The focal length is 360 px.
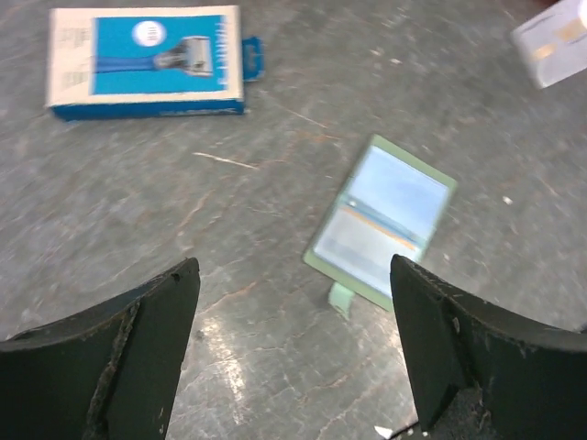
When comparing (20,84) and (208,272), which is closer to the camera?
(208,272)

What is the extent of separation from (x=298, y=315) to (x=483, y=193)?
241 millimetres

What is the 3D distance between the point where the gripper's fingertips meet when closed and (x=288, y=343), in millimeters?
217

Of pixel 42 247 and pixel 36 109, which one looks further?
pixel 36 109

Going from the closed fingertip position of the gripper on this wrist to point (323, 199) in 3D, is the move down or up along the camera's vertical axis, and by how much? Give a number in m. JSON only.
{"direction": "up", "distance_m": 0.042}

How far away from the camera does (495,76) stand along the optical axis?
0.427m

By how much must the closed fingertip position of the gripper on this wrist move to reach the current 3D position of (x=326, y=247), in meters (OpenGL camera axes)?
(0.030, -0.006, -0.209)

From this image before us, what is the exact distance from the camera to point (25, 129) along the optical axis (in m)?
0.370

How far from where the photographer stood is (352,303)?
35.6cm

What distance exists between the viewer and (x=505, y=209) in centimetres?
39.0

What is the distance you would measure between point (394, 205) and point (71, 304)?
1.083 feet

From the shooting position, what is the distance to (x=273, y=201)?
1.223 feet

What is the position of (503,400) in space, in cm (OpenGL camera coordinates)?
(3.9, -3.5, -6.9)

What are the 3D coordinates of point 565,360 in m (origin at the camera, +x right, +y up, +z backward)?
(0.039, -0.021, -0.053)

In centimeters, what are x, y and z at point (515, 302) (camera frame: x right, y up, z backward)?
(22.4, -8.5, -36.8)

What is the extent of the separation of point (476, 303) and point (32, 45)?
50.0cm

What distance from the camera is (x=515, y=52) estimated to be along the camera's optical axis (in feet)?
1.435

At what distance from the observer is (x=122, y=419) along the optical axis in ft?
0.276

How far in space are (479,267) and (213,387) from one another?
29.1cm

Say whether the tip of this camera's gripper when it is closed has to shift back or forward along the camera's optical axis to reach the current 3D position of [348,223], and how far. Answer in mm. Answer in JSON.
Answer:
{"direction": "forward", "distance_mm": 216}

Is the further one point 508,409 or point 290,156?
point 290,156

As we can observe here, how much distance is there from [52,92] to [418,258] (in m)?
0.400

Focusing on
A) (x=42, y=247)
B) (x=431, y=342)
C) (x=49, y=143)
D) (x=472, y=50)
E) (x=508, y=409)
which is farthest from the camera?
(x=472, y=50)

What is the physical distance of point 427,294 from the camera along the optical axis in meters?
0.107

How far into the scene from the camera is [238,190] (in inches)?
14.67

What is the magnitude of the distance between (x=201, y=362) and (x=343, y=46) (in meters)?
0.377

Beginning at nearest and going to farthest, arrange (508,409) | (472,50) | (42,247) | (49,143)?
(508,409) < (42,247) < (49,143) < (472,50)
